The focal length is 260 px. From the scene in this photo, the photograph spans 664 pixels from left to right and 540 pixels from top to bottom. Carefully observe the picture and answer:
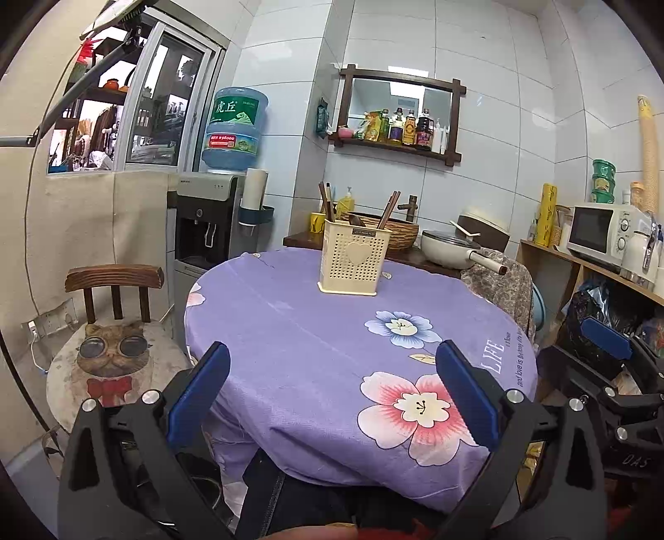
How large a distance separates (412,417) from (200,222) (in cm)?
110.3

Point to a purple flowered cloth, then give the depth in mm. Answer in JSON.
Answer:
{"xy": [316, 332], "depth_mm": 392}

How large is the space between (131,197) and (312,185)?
3.066 ft

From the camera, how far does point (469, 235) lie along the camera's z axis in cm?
100.3

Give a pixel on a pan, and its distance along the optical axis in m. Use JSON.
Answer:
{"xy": [457, 245], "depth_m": 0.952}

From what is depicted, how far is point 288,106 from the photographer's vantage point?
105.4cm

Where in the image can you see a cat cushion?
(112,353)

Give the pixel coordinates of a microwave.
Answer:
(598, 229)

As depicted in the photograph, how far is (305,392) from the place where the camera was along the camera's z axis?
261 mm

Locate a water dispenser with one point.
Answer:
[208,220]

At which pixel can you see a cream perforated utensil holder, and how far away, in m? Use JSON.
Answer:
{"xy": [354, 260], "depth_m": 0.556}

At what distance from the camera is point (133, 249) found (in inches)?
32.43

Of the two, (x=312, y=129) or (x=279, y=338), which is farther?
(x=312, y=129)

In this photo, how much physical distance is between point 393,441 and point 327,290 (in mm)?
389

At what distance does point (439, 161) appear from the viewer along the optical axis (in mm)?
1312

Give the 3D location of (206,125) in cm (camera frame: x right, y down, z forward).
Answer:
(-63.3, -72.1, 102.6)

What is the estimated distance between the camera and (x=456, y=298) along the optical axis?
2.043 feet

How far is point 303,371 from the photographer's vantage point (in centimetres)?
29.7

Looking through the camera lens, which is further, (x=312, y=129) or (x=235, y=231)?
(x=312, y=129)

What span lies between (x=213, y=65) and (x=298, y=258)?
1159 mm

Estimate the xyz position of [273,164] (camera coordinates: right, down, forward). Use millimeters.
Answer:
(-285, -502, 1143)

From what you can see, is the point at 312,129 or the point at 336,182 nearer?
the point at 312,129

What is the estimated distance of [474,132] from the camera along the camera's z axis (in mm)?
1204
